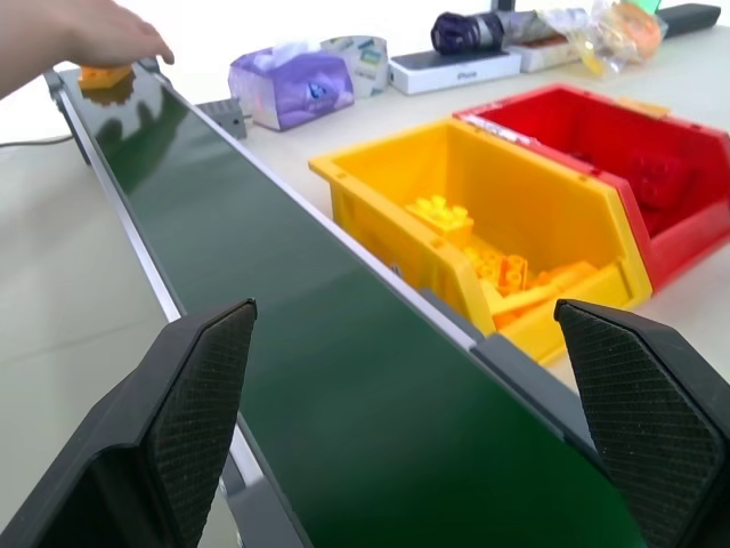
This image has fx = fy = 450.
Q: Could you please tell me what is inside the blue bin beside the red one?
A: That bin is actually yellow; it holds yellow and orange toy bricks.
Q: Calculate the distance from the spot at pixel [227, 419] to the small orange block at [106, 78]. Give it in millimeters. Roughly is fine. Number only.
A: 503
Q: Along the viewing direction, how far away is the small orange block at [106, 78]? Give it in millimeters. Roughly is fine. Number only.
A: 461
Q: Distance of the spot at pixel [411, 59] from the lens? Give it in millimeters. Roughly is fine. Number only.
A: 626
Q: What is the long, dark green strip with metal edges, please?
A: It looks like a small conveyor belt.
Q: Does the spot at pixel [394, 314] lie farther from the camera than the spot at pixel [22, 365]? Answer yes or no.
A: no
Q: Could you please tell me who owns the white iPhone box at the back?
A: Sorry, the photo can't show that.
